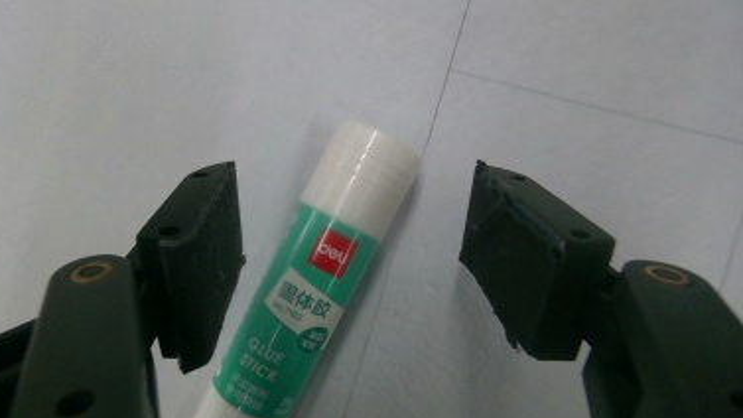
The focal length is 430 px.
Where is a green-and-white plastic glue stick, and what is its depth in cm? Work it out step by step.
Position in the image: (306, 296)
Opposite edges: (265, 277), (342, 317)
Size in the image = √((342 − 265)² + (317 − 277)²) = 87 px
Physical size ≈ 2.3 cm
Distance from the camera = focal length × physical size / size in the image = 430 × 2.3 / 87 = 11.4 cm
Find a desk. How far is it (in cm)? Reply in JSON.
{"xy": [56, 89], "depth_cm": 14.3}
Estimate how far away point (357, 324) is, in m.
0.132
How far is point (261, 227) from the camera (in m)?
0.135
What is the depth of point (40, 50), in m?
0.143
